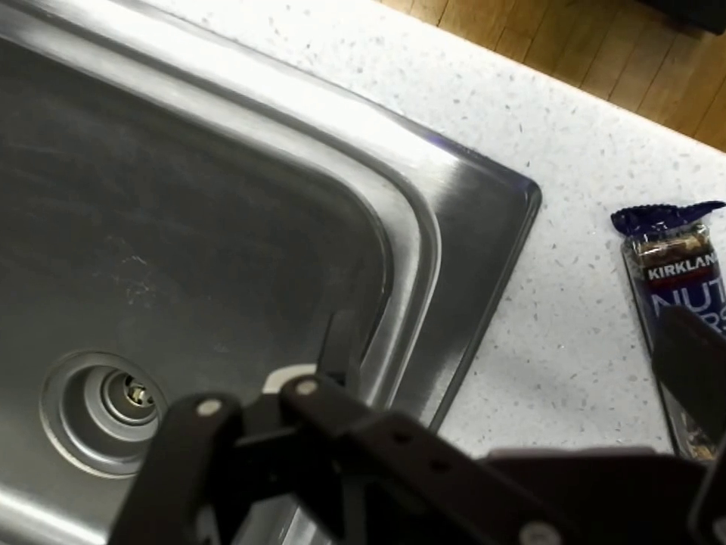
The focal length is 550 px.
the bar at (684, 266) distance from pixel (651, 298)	2 cm
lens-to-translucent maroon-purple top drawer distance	no translucent maroon-purple top drawer in this image
